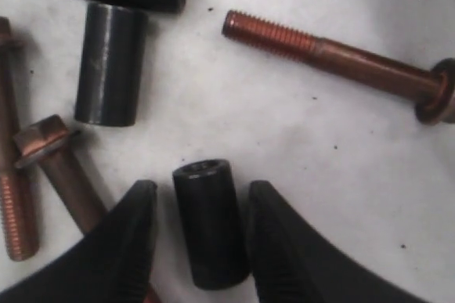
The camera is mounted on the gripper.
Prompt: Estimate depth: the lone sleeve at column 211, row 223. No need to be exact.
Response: 11cm

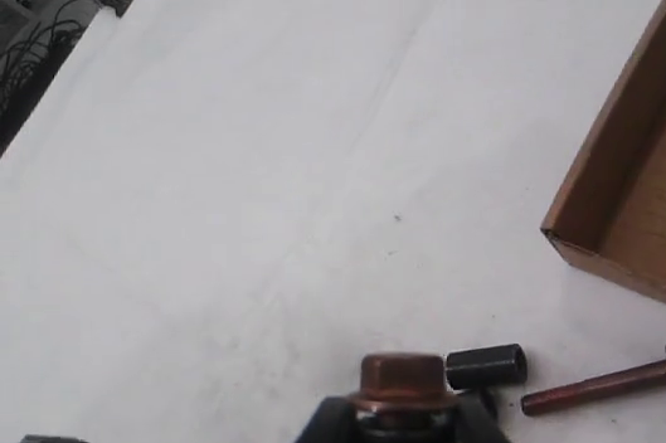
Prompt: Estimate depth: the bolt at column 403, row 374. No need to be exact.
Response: 11cm

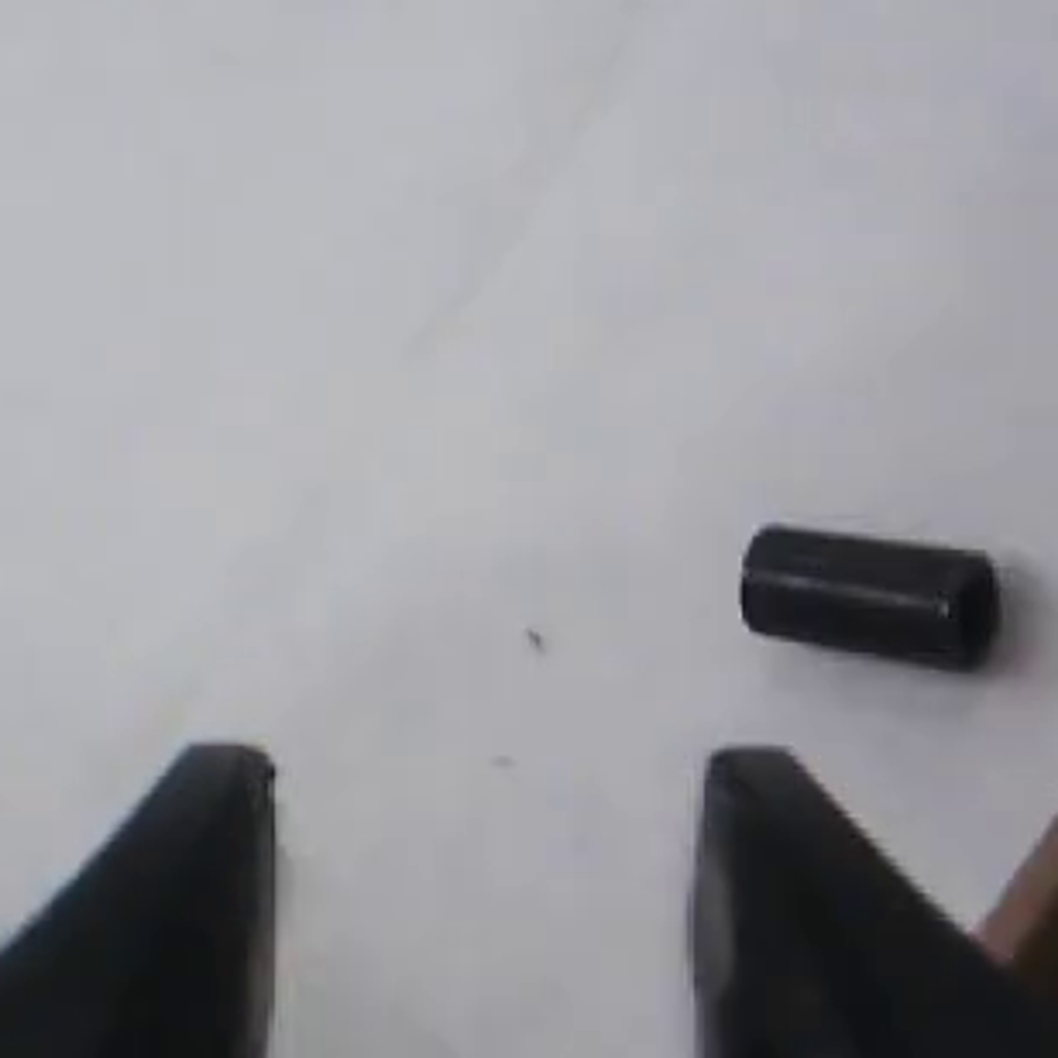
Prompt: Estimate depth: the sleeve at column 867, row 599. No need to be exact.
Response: 24cm

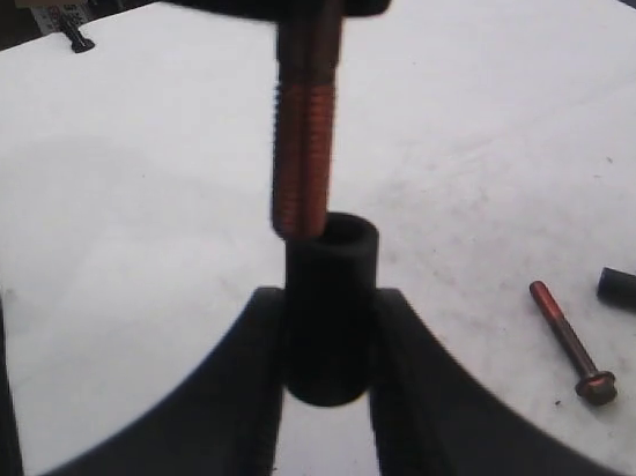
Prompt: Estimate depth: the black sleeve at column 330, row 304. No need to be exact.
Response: 10cm

